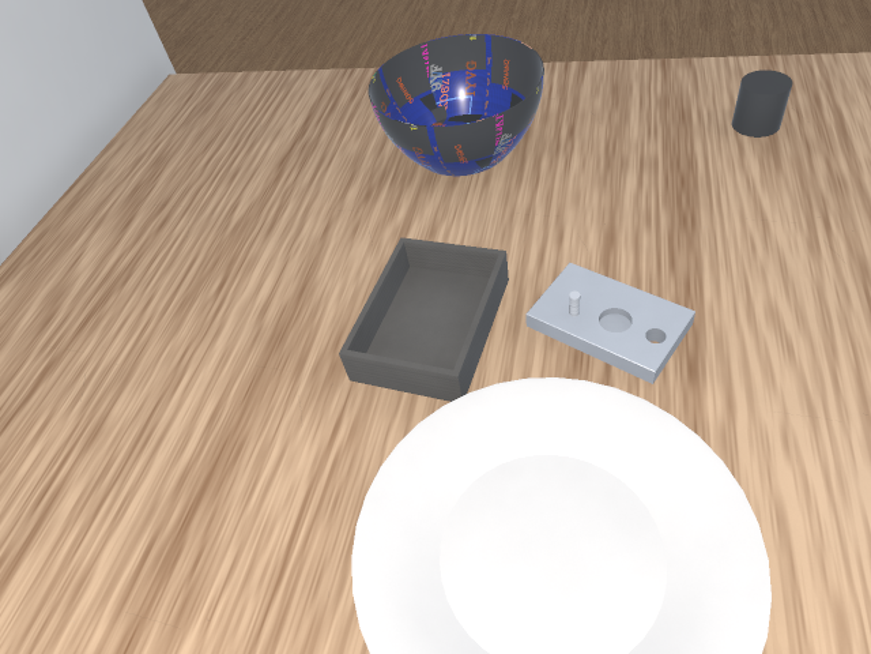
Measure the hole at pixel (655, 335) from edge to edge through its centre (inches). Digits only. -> 0.5
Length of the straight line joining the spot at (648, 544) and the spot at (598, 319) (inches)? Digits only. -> 5.7
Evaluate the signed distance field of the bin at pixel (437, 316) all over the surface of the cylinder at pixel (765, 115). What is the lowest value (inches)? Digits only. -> 9.7
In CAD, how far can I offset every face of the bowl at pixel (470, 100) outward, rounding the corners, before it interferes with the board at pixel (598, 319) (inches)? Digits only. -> 4.8
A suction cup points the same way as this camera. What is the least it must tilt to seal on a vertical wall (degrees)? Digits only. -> 48
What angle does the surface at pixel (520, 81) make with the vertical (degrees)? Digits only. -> 22
